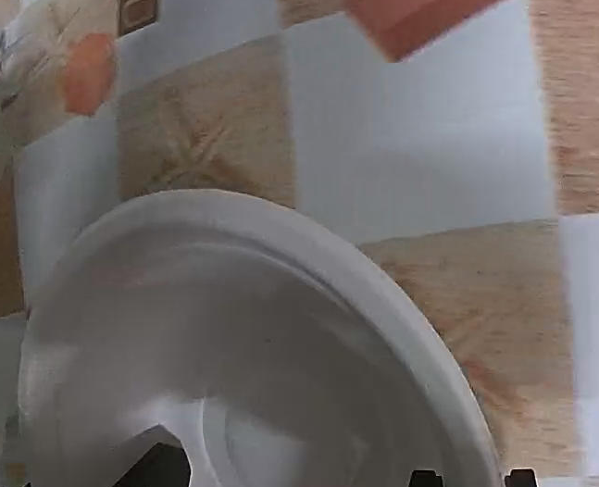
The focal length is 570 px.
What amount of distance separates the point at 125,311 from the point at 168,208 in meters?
0.04

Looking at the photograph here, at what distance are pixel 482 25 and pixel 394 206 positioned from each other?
4.8cm

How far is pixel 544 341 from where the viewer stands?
0.379 ft

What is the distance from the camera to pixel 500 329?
12.1 cm

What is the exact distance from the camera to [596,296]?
0.11 m

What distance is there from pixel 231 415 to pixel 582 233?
0.11 meters

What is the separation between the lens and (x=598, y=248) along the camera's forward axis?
0.361 ft

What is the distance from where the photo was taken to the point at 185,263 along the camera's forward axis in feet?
0.45

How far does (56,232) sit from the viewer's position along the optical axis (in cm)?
19.5

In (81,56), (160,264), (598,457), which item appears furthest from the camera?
(81,56)

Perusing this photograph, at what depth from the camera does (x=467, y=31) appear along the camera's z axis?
0.12 meters

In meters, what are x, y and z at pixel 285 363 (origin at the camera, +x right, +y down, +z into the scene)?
(-0.004, 0.032, 0.151)

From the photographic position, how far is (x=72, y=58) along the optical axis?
0.19 metres

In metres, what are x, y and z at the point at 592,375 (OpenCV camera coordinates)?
(0.064, 0.028, 0.110)

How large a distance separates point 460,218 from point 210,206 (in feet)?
0.18

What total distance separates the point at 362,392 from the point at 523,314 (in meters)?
0.05

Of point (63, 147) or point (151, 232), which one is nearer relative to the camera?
point (151, 232)

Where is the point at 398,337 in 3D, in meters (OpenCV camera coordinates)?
(0.017, 0.016, 0.095)

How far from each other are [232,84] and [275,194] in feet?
0.12

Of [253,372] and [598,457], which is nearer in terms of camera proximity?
[598,457]

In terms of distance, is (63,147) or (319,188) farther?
(63,147)

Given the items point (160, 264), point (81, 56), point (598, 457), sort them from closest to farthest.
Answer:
point (598, 457), point (160, 264), point (81, 56)

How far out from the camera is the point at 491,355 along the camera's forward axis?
0.12m
